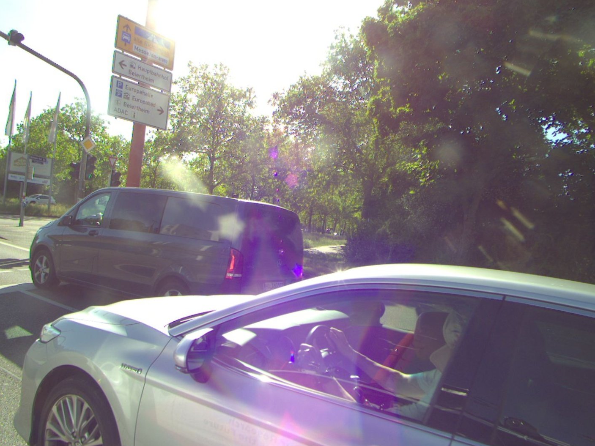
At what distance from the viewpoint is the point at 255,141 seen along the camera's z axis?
33268 mm

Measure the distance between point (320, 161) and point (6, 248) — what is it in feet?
85.6

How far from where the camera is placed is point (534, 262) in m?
13.0

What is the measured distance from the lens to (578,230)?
15530mm

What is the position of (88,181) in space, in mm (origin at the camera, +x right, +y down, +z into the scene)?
(-6862, -1309, 13398)

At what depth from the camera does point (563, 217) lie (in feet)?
47.7

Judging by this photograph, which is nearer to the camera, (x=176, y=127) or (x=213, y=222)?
(x=213, y=222)

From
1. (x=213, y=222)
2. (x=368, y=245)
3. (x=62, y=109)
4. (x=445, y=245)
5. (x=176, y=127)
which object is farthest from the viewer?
(x=62, y=109)

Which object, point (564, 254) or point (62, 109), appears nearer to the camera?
point (564, 254)

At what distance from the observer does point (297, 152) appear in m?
30.6

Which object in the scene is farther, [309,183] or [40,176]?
[40,176]

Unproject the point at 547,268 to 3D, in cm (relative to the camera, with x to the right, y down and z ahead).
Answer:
(715, 126, 1230)

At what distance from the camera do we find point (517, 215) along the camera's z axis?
54.8 feet

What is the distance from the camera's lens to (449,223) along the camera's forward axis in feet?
58.3

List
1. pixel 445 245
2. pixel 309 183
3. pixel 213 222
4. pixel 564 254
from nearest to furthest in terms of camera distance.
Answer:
pixel 213 222
pixel 564 254
pixel 445 245
pixel 309 183

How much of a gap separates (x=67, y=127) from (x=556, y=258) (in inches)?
1526

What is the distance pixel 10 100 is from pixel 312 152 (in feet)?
79.4

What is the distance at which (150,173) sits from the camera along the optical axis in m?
53.8

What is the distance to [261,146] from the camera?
33.4 meters

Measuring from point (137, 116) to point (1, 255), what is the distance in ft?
17.7

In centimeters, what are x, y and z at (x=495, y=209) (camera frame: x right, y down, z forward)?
(808, -54, 1752)

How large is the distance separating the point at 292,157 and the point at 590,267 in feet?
78.3

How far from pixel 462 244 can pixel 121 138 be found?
73584mm
